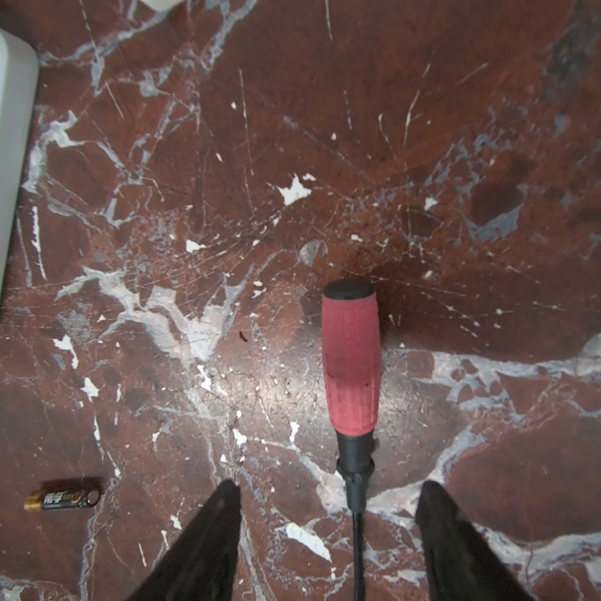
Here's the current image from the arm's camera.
In the gripper's forward direction, the gap from the tips to the screwdriver at <349, 303> measures 1.7 in.
In the end effector frame, the vertical misalignment between the approach axis and the screwdriver at <349, 303> is 1.3 in up.
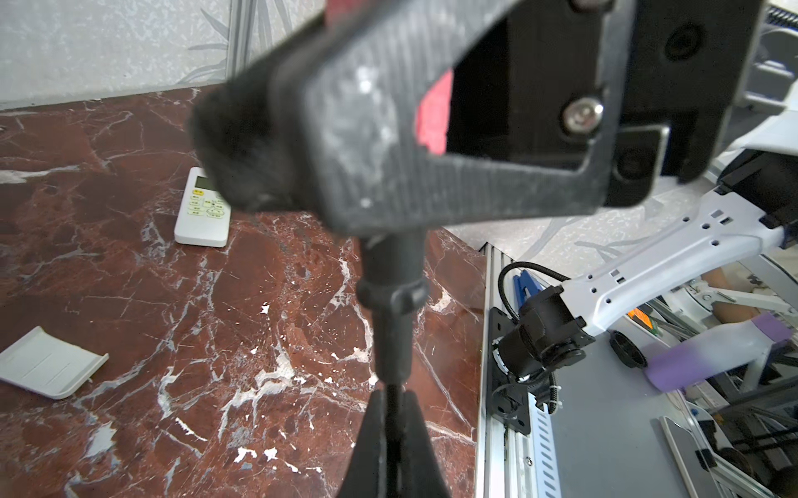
In the gripper's forward direction, the gap from the tips to the white remote control at <203, 216> measures 11.2 in.
